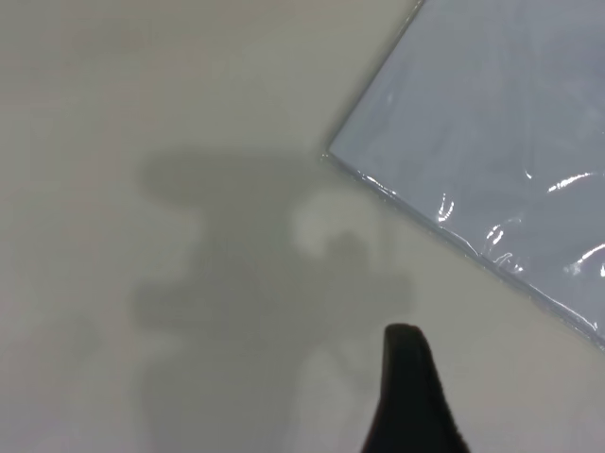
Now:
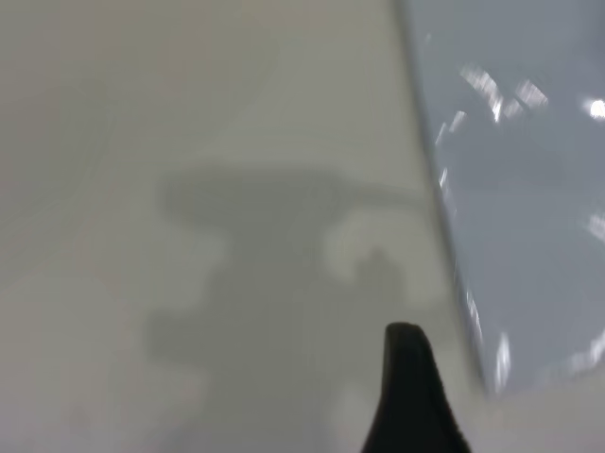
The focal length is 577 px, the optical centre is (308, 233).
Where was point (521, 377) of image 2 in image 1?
[472, 402]
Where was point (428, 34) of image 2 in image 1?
[496, 85]
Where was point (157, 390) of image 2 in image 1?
[159, 303]
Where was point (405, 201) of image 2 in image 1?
[427, 218]
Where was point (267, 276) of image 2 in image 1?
[288, 240]
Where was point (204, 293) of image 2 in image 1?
[230, 235]
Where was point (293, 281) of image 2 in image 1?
[309, 252]
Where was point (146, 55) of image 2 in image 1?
[255, 14]
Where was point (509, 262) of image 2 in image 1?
[495, 301]
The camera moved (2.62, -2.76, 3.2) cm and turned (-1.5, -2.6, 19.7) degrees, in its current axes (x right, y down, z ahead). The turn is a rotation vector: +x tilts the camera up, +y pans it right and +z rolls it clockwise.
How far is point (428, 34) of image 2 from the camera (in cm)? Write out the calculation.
Match in image 1: (496, 85)
Lens distortion: small
With the camera's turn undone = (496, 85) rotated by (1.5, 2.6, -19.7) degrees = (461, 6)
Parallax in x = 461 − 428 = 33 px
Pixels from centre = 461 − 308 = 153 px
Depth = (focal length × move right − pixels from centre × move ahead) ÷ parallax = (577 × 2.62 − 153 × 3.2) ÷ 33 = (1511.74 − 489.6) ÷ 33 = 1022.14 ÷ 33 = 31.0 cm
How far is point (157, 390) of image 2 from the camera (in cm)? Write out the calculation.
Match in image 1: (159, 303)
Lens distortion: small
With the camera's turn undone = (159, 303) rotated by (1.5, 2.6, -19.7) degrees = (216, 328)
Parallax in y = 328 − 390 = -62 px
Pixels from centre = 328 − 233 = 95 px
Depth = (focal length × move down − pixels from centre × move ahead) ÷ parallax = (577 × (-2.76) − 95 × 3.2) ÷ (-62) = (-1592.52 − 304) ÷ (-62) = -1896.52 ÷ (-62) = 30.6 cm
